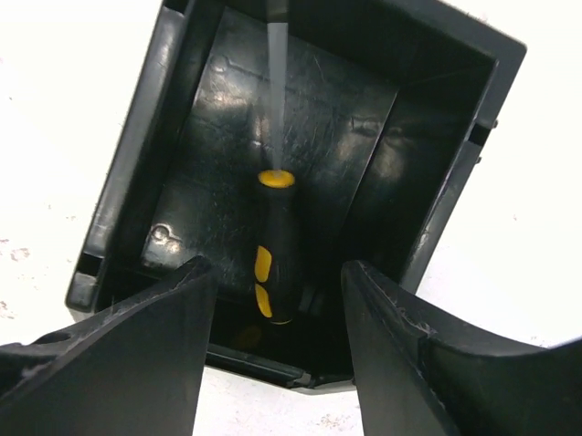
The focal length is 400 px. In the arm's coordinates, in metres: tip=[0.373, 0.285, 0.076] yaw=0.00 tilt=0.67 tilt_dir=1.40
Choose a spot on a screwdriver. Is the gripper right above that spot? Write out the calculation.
Screwdriver: at (276, 266)
Where the gripper would land: (266, 236)
Gap right in the picture ≈ 0.005 m
Gap up in the picture ≈ -0.014 m
Picture right, in the arm's axes = (cos(yaw), sin(yaw)) = (cos(0.00), sin(0.00)) = (1.000, 0.000)
Picture up, in the arm's axes = (-sin(yaw), cos(yaw)) = (0.000, 1.000)
Move = gap right × picture right + gap up × picture up = 0.005 × (1.000, 0.000) + (-0.014) × (0.000, 1.000) = (0.005, -0.014) m
New position = tip + move = (0.373, 0.285) + (0.005, -0.014) = (0.378, 0.271) m
Distance to move = √(0.005² + (-0.014)²) = 0.015 m
Lined up (within 0.02 m)? 0.015 < 0.02, so yes
